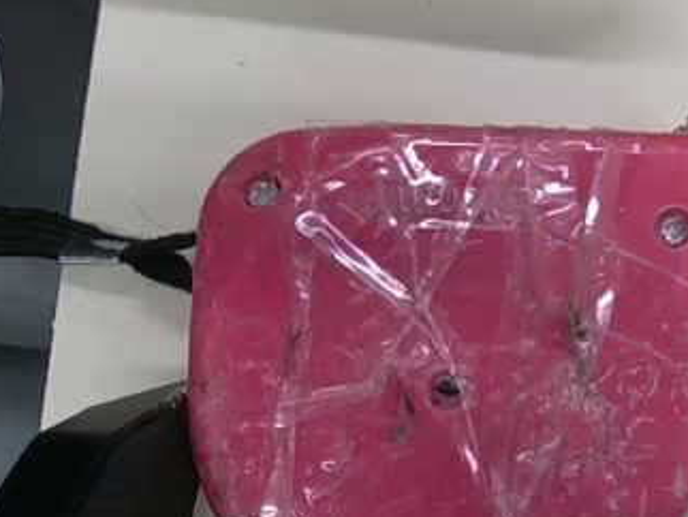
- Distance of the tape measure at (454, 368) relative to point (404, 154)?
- 0.9 in
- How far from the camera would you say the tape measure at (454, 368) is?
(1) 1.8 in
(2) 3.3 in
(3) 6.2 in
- (2) 3.3 in
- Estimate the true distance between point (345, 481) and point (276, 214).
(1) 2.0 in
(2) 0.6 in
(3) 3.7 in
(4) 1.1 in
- (4) 1.1 in
